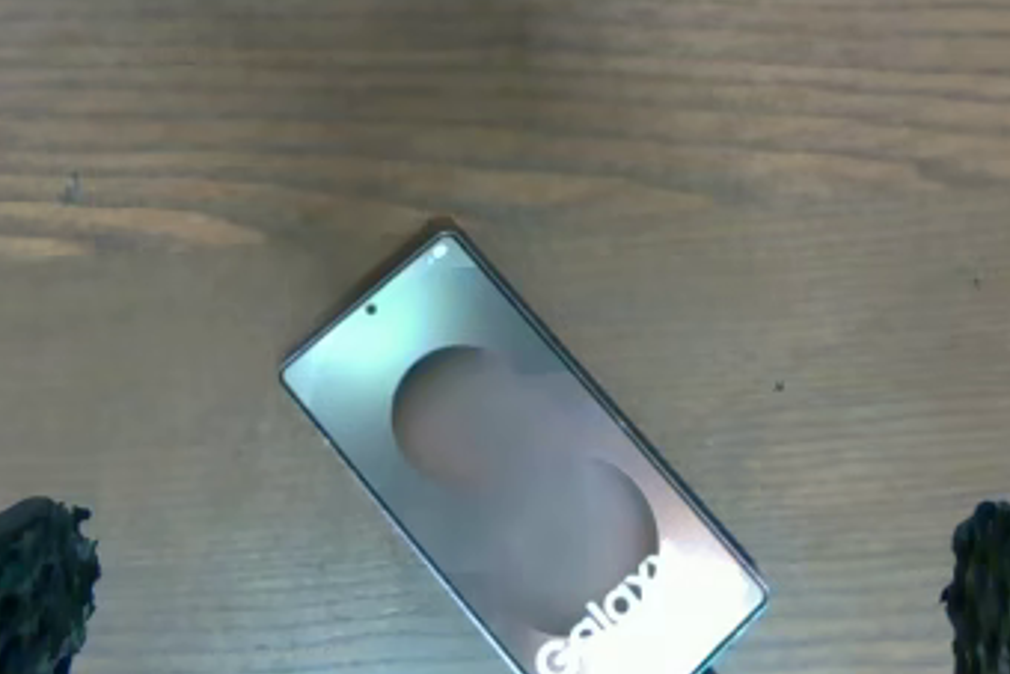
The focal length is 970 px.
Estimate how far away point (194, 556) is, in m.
0.308
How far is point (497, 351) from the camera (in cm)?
32.2
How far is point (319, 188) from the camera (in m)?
0.342
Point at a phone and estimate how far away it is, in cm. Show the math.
Pixel: (565, 535)
Edge pixels: (431, 570), (617, 408)
Size in pixels = √((617 - 431)² + (570 - 408)²) = 247 px
Physical size ≈ 7.9 cm
Distance from the camera = focal length · physical size / size in pixels = 970 · 7.9 / 247 = 31.0 cm
